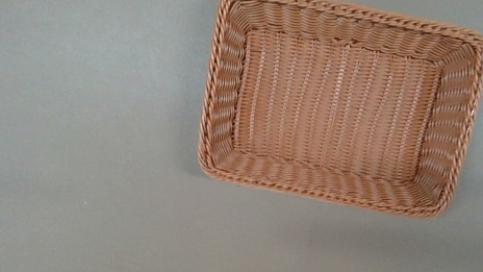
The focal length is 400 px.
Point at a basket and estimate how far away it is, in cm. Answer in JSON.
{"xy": [344, 103], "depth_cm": 57.2}
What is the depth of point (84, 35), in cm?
56.2
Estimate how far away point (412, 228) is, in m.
0.611
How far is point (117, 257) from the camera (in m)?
0.629
